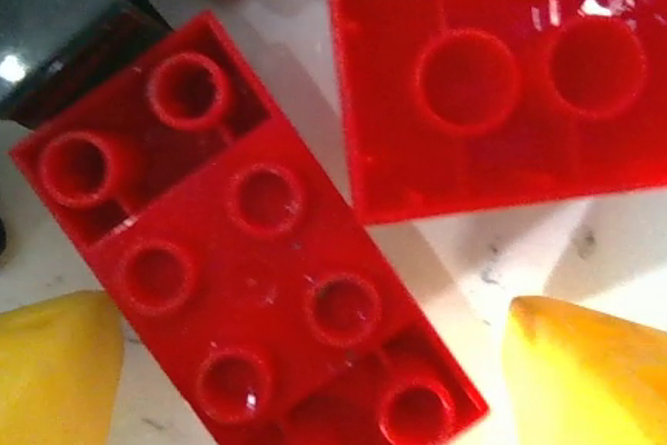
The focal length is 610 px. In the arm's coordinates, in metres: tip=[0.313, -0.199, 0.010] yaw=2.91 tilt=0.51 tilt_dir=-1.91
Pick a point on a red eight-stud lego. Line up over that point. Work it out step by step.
Red eight-stud lego: at (254, 277)
Spot straight below the gripper: (312, 323)
Offset right in the image: about -0.008 m
Offset up in the image: about 0.012 m
Image right, in the arm's axes = (cos(yaw), sin(yaw)) = (cos(2.91), sin(2.91)) = (-0.973, 0.230)
Image up, in the arm's axes = (-sin(yaw), cos(yaw)) = (-0.230, -0.973)
Move = offset right * image right + offset up * image up = -0.008 * (-0.973, 0.230) + 0.012 * (-0.230, -0.973) = (0.005, -0.014) m
Target = tip + move = (0.313, -0.199) + (0.005, -0.014) = (0.318, -0.213) m
Distance to move = sqrt(0.005^2 + (-0.014)^2) = 0.015 m
Lined up already (within 0.02 m)? 0.015 < 0.02, so yes
